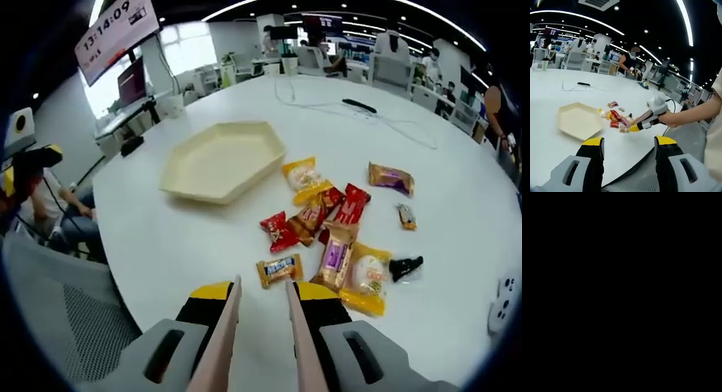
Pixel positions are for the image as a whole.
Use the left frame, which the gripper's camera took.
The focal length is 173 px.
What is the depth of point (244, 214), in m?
0.212
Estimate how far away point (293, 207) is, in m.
0.209
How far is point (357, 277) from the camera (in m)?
0.127
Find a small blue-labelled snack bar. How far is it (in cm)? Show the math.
Pixel: (280, 269)
Edges: (259, 276), (302, 266)
Size in pixels = sqrt((302 - 259)^2 + (276 - 266)^2) = 44 px
True size: about 4.1 cm
Depth = focal length * true size / size in pixels = 173 * 4.1 / 44 = 16.1 cm
